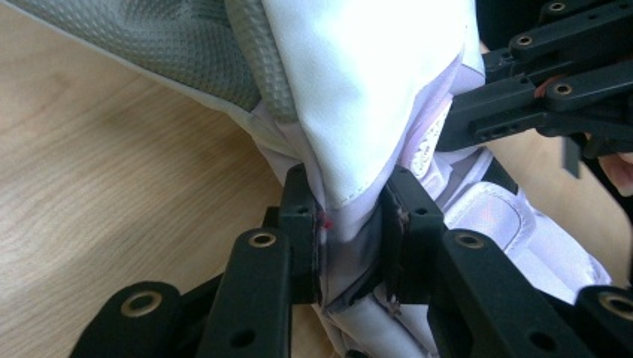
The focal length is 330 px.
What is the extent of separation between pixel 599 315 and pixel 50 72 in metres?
0.195

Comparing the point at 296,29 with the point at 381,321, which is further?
the point at 381,321

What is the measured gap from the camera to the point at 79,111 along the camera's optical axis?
5.46 inches

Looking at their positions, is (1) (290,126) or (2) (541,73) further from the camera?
(2) (541,73)

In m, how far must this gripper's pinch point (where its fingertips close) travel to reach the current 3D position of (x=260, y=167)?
0.068

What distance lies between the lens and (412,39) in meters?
0.075

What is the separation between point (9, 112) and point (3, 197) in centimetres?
3.5

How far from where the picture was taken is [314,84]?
6.7cm

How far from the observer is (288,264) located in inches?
2.51

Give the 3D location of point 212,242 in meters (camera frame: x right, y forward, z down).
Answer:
(-0.046, 0.144, 0.028)

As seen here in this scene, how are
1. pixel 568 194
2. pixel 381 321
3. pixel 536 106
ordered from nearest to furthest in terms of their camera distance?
pixel 381 321 < pixel 536 106 < pixel 568 194

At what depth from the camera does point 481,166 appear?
115 millimetres

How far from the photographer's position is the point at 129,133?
14.4cm

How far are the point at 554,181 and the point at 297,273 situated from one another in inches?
11.62

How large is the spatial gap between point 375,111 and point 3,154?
141mm

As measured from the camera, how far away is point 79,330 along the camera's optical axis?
113 millimetres

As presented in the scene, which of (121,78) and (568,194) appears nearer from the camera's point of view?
(121,78)

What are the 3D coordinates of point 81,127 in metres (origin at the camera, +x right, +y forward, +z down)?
(-0.100, 0.137, -0.022)

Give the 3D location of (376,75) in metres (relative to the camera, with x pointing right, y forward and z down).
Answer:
(0.013, 0.069, -0.022)

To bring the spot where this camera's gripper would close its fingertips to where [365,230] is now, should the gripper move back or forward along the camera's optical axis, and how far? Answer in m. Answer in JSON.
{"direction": "back", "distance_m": 0.024}

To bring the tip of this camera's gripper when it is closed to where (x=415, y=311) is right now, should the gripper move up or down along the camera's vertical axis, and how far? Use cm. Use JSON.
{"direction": "down", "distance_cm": 2.8}

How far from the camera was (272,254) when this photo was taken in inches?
2.60

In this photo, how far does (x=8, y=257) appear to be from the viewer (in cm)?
11.2

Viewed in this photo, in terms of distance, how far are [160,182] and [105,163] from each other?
0.023 m

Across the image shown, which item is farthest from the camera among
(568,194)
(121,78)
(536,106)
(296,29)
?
(568,194)

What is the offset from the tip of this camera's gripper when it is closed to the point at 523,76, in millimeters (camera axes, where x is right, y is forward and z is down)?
(64, 1, -44)

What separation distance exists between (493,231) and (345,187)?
0.166 ft
